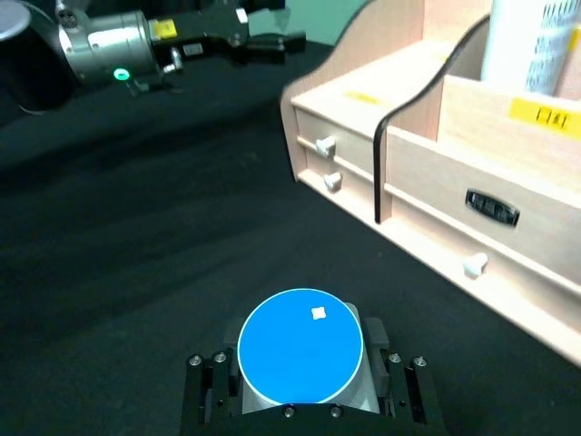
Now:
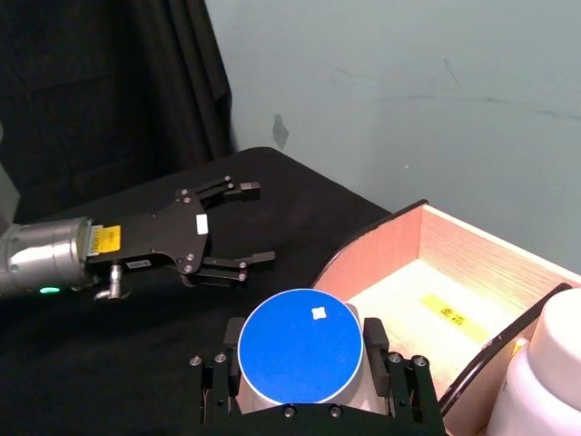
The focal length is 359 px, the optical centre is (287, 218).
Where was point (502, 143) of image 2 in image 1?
out of view
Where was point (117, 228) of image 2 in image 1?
[170, 21]
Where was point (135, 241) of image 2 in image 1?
[188, 29]
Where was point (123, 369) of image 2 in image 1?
[178, 167]
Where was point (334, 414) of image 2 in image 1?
on the gripper
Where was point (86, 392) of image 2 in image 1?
[152, 182]
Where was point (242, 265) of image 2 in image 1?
[280, 41]
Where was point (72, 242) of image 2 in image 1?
[139, 26]
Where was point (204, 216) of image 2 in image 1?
[242, 10]
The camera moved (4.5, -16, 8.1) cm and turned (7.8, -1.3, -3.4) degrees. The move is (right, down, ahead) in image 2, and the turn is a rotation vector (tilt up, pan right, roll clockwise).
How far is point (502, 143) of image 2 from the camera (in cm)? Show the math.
Same point in image 1: out of view, so can't triangulate
Depth: about 34.2 cm
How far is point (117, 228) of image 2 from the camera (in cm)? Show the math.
Same point in image 1: (170, 21)
Lens distortion: small
Without the rotation = (170, 21) rotated by (-7.8, 1.3, 3.4) degrees = (196, 76)
Parallax in y = 76 - 228 = -152 px
Pixels from centre = 76 - 218 = -142 px
Depth = (focal length * move down - pixels from centre * move ahead) / parallax = (359 * (-16) - (-142) * 8.1) / (-152) = (-5744 - (-1150.2)) / (-152) = -4593.8 / (-152) = 30.2 cm
